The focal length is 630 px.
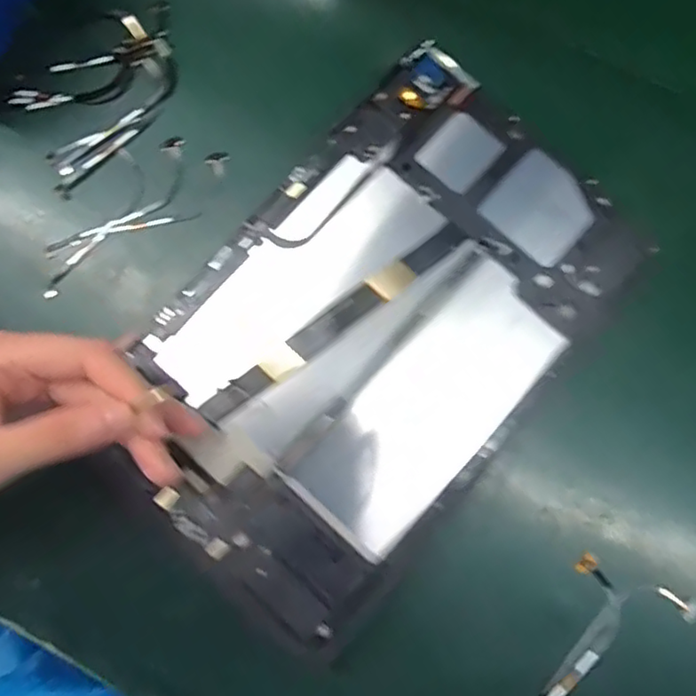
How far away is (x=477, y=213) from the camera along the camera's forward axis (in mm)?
290

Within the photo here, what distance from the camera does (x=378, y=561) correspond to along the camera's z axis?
0.887 feet

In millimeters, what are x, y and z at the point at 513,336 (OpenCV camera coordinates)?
(74, -5, 282)

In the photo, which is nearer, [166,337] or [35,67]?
[166,337]

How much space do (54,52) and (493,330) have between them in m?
0.268

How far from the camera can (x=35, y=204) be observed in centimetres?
32.2

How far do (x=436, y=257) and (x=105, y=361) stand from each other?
0.488ft

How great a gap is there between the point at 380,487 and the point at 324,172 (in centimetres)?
14.7

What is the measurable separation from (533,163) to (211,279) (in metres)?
0.159

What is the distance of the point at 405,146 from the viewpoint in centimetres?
29.4

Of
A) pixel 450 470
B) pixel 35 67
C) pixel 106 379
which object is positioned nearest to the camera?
pixel 106 379

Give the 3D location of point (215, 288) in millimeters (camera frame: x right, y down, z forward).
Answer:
(-62, -28, 294)

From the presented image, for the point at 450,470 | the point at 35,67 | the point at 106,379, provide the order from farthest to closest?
the point at 35,67
the point at 450,470
the point at 106,379

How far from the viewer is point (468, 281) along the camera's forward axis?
0.284m

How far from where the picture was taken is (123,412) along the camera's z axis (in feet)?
0.769

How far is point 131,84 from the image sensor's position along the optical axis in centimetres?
32.8

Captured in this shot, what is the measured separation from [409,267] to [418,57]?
10.1 cm

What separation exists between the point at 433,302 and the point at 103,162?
186 millimetres

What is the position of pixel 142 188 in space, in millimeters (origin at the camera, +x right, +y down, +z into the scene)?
(-104, -81, 320)

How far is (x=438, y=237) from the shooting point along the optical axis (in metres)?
0.290

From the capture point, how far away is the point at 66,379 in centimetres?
24.1

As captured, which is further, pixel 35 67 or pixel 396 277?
pixel 35 67
